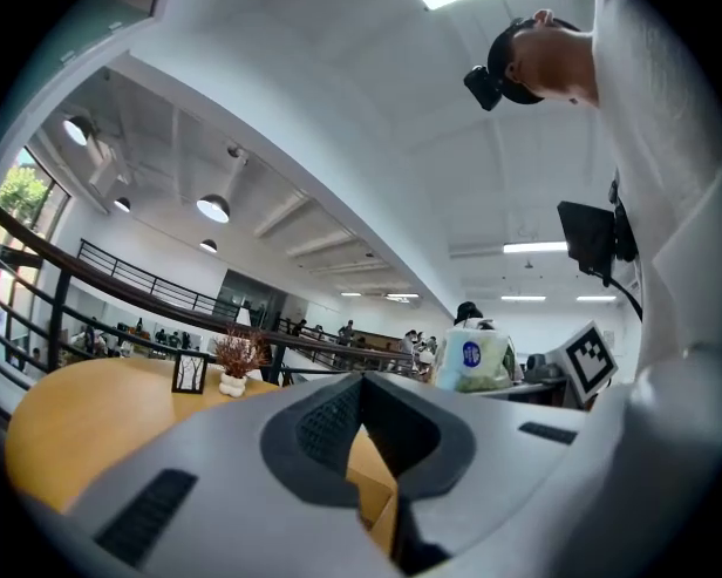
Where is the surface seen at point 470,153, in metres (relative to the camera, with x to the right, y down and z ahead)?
(1.480, -1.829, 1.803)

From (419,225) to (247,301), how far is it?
5.237 m

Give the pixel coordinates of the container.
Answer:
(368, 488)

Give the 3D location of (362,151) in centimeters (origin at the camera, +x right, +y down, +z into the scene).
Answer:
(2.1, -144.1, 157.9)

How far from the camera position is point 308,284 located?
20.667 feet

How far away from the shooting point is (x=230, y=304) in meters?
4.473

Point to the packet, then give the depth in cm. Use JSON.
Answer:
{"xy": [470, 358], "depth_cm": 14.6}

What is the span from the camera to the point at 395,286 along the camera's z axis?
5.817 metres

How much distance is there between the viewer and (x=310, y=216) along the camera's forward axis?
379.7cm

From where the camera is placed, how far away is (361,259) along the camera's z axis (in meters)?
5.002

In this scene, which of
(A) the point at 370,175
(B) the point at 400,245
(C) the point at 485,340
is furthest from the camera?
(B) the point at 400,245

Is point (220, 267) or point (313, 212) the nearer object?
point (313, 212)

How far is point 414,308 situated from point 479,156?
15.289 feet

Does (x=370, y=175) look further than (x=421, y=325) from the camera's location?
No

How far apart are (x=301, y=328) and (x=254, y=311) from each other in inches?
63.72

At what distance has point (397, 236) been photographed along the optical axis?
1.985 m

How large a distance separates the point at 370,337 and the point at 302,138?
215.19 inches

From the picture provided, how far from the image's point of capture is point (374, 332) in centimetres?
577.5

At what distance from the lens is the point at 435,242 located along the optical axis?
304.2 cm
